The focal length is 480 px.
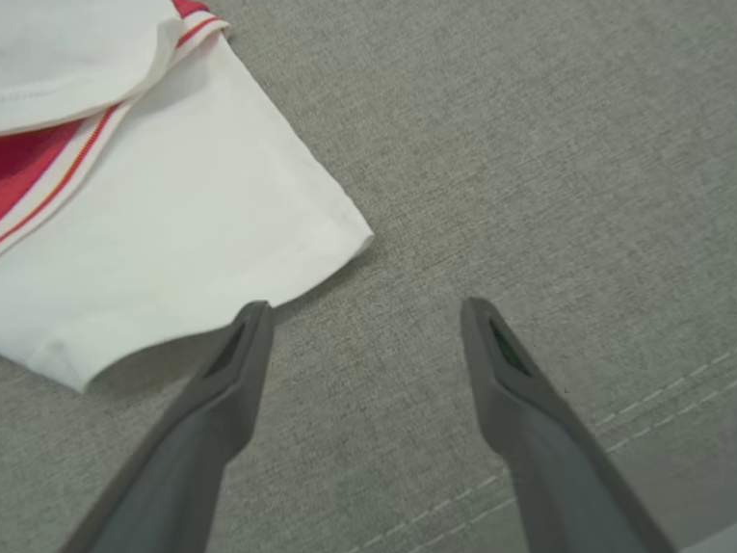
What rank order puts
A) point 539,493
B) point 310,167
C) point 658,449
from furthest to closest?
point 310,167
point 658,449
point 539,493

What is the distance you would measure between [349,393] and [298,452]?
0.020 meters

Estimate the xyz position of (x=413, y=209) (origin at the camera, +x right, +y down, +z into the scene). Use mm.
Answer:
(13, -19, 137)

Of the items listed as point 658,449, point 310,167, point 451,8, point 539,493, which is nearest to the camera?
point 539,493

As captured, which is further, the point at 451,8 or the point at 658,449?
the point at 451,8

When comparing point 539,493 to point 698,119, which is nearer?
point 539,493

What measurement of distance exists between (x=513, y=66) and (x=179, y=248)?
0.119m

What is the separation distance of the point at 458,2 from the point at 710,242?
0.117 meters

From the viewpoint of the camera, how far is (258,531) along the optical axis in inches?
4.68

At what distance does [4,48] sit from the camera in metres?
0.161

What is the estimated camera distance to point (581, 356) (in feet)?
0.392

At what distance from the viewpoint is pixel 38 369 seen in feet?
0.405

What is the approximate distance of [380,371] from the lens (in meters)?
0.124

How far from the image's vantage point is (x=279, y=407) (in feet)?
0.410

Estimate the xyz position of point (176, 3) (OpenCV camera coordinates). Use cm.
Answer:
(-8.0, -11.4, 19.1)

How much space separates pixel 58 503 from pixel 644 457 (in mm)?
156

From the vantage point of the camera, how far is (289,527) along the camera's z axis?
0.119m

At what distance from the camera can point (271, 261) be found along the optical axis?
0.133 metres

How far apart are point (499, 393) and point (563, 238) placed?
63 millimetres

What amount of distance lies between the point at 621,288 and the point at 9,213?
0.196 meters

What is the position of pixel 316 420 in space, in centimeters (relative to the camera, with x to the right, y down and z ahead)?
(-1.4, 3.8, 12.3)

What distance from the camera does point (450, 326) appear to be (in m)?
0.125

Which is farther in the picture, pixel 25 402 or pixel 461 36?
pixel 461 36
